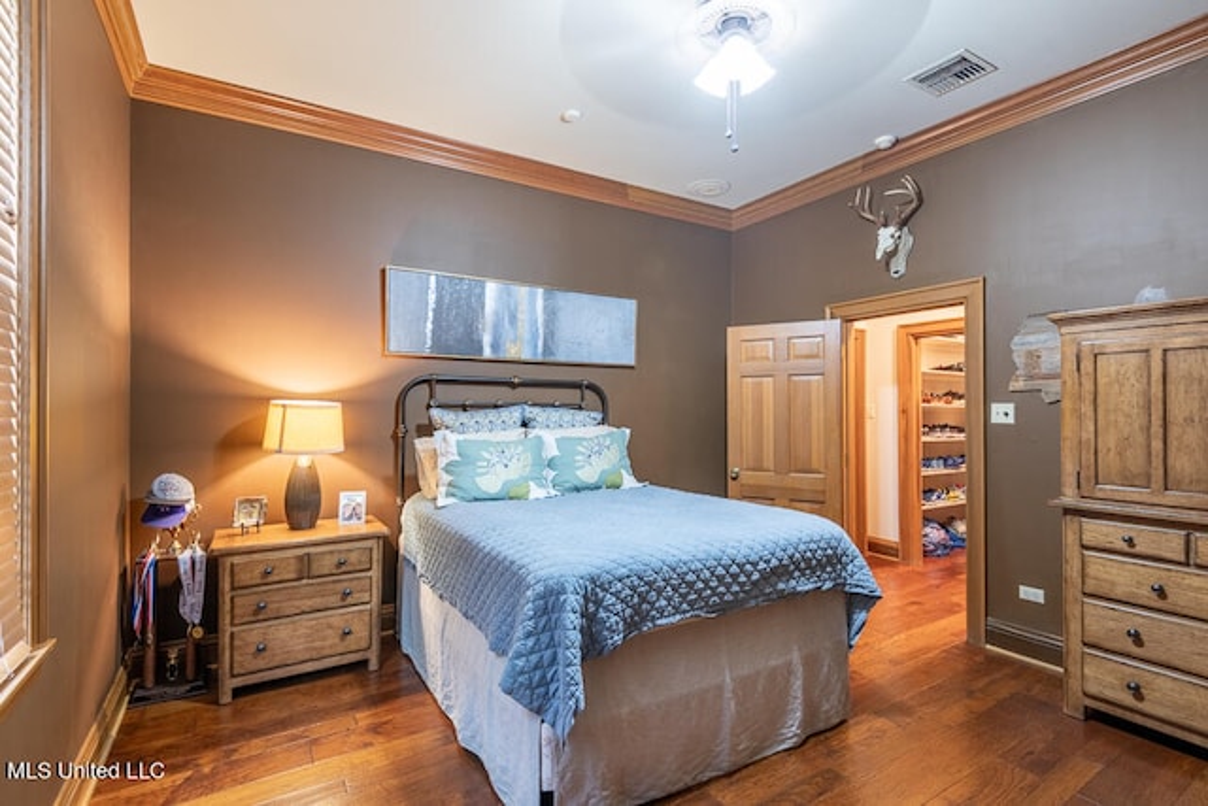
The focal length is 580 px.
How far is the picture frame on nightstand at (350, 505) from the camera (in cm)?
302.0
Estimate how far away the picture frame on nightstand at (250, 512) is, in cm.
290.6
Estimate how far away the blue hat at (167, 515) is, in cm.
261.9
